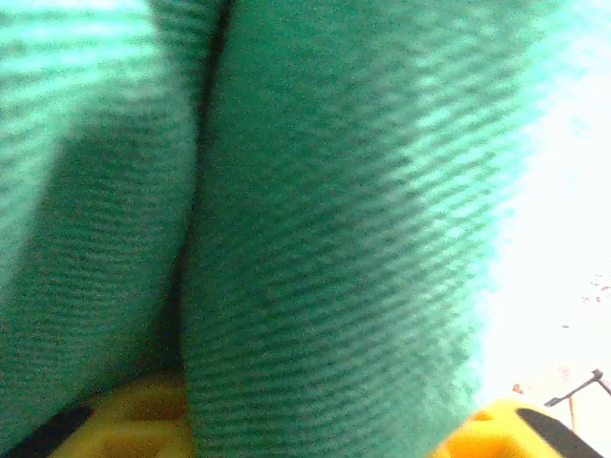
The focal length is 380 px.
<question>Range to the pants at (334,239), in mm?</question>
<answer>47 millimeters.</answer>
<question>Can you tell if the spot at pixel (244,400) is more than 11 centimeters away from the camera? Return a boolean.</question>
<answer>False</answer>
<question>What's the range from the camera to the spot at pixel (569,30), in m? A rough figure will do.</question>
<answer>0.04 meters.</answer>
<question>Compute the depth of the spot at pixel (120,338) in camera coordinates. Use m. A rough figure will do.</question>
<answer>0.07 meters.</answer>
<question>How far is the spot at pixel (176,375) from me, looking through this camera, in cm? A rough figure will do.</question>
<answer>8 centimeters.</answer>
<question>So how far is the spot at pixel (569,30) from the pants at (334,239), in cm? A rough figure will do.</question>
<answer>4 centimeters.</answer>
